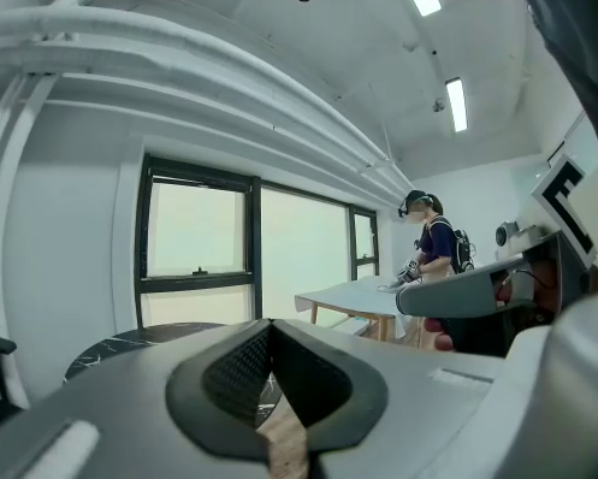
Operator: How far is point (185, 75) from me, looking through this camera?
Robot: I'd estimate 23.6 in.
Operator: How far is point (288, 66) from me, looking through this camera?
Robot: I'd estimate 58.8 in.
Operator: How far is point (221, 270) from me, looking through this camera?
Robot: I'd estimate 54.2 in.
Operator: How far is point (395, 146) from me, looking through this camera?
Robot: I'd estimate 138.1 in.
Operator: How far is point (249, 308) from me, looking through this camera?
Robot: I'd estimate 58.5 in.
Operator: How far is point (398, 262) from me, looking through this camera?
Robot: I'd estimate 125.2 in.
